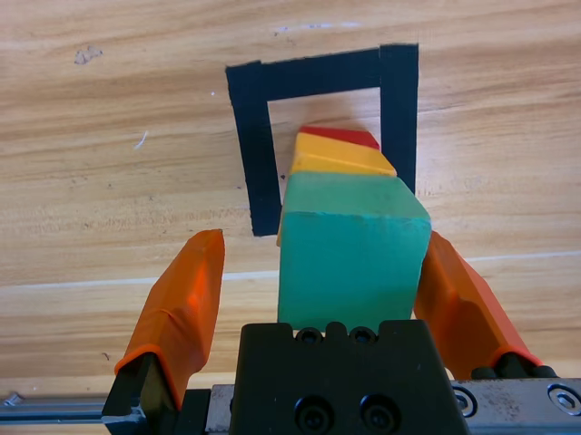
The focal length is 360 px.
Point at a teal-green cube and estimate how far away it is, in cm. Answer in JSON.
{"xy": [358, 230], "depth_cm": 10.4}
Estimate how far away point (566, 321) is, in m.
0.243
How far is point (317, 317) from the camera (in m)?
0.115
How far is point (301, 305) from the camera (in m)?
0.114
